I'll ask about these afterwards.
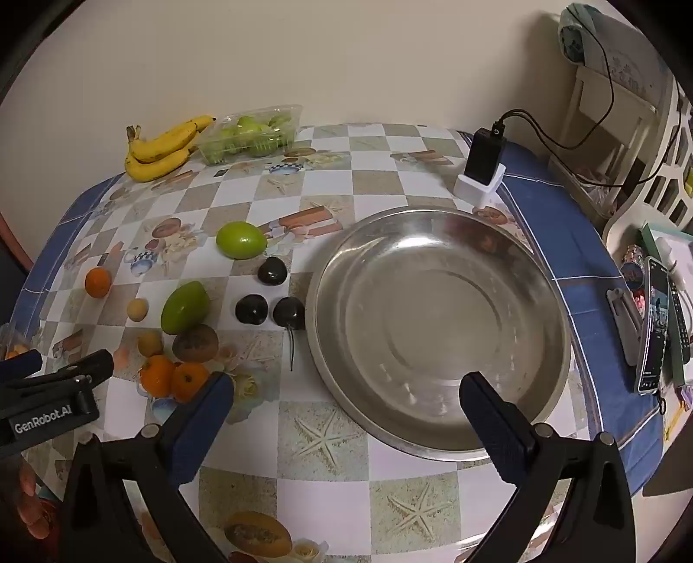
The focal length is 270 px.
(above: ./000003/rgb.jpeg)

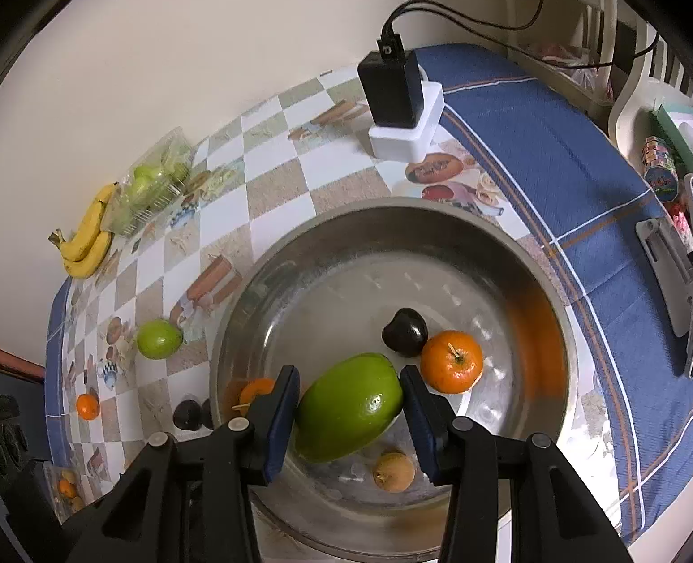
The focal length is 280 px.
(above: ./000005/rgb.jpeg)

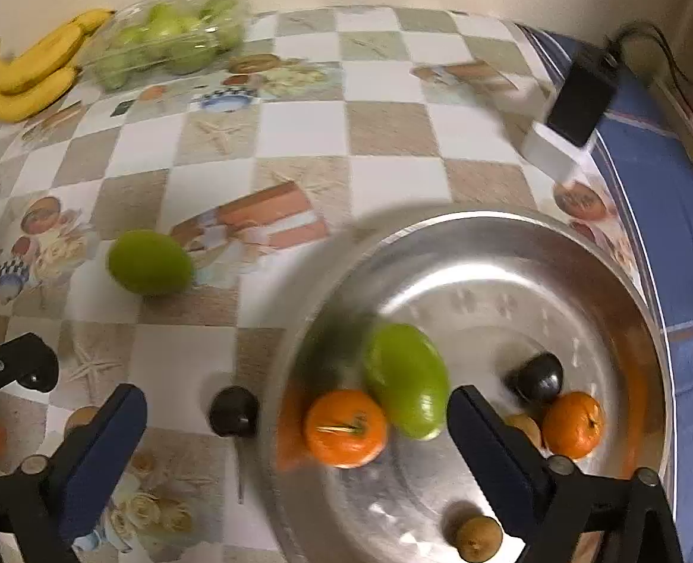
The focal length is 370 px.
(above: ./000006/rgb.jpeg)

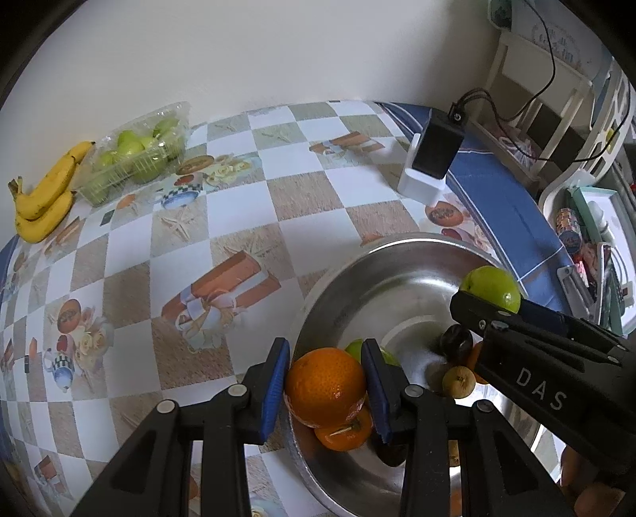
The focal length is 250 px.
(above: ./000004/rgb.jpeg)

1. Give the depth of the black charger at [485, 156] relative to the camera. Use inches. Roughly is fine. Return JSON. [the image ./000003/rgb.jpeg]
{"estimate_in": 10}
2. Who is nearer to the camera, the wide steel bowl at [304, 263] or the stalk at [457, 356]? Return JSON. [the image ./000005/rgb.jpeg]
{"estimate": "stalk"}
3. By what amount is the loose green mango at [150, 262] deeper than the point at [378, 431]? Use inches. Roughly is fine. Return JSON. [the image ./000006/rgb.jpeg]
{"estimate_in": 1}
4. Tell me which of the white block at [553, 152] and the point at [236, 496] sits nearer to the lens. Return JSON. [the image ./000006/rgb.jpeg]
{"estimate": "point at [236, 496]"}
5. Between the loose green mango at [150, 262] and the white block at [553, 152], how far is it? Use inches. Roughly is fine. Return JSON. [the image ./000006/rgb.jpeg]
{"estimate_in": 11}
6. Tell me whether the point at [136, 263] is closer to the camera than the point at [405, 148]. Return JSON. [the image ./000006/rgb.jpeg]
{"estimate": true}
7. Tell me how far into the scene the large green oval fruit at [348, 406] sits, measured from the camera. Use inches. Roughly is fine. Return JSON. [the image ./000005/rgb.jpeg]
{"estimate_in": 4}
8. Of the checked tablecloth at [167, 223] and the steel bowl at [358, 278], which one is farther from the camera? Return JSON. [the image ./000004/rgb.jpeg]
{"estimate": "checked tablecloth"}
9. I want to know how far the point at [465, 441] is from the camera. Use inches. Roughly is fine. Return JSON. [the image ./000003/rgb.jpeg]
{"estimate_in": 6}
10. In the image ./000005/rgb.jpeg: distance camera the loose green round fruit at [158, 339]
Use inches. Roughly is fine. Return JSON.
{"estimate_in": 8}
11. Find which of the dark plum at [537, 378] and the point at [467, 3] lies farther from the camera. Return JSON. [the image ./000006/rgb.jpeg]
{"estimate": "point at [467, 3]"}
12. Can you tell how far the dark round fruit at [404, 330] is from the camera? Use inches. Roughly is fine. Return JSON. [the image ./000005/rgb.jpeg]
{"estimate_in": 6}
